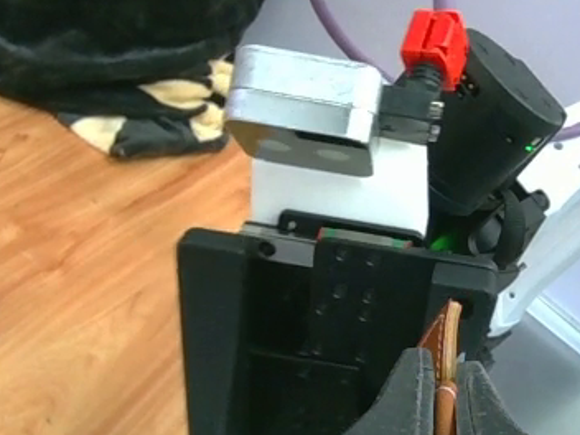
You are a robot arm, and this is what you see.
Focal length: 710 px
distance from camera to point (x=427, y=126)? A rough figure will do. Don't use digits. twenty-two centimetres
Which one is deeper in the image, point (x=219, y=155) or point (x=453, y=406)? point (x=219, y=155)
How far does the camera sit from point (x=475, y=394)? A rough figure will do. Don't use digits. eleven centimetres
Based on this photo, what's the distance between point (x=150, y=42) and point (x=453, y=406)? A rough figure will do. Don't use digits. seventy-one centimetres
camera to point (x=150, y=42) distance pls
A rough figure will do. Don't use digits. seventy-six centimetres
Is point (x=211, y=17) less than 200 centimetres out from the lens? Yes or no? yes
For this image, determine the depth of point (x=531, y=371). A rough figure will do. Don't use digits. eighty-three centimetres
